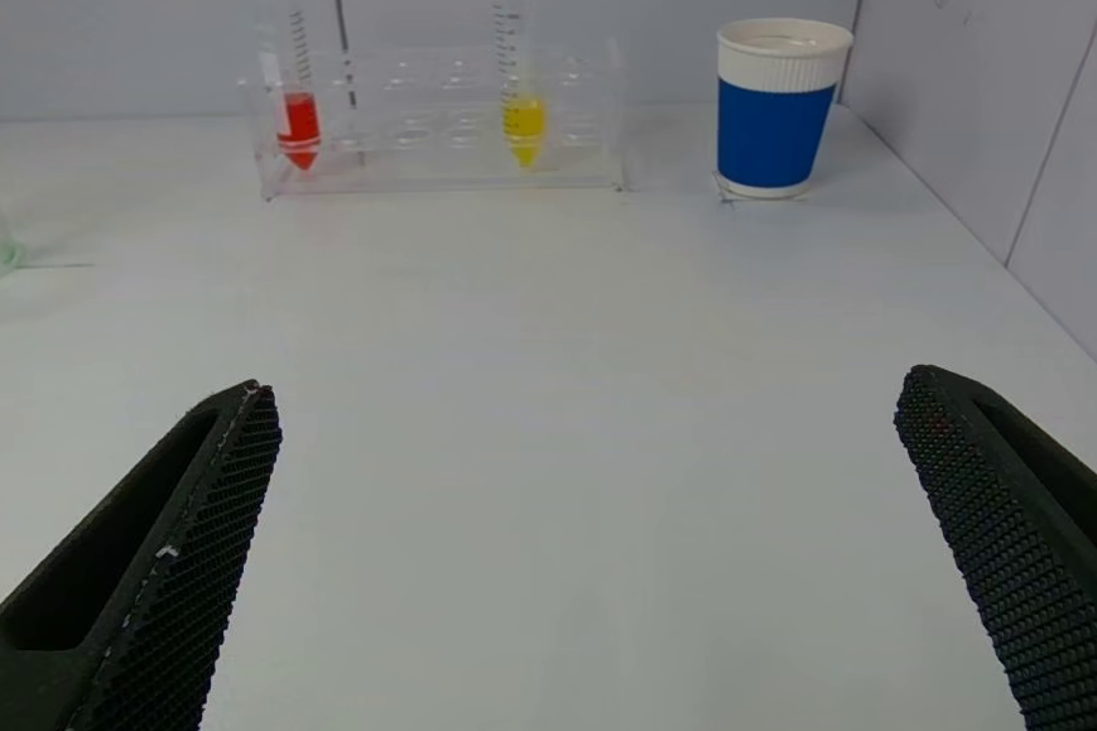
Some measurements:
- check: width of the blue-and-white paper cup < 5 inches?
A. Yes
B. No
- A
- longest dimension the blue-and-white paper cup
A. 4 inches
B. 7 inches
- A
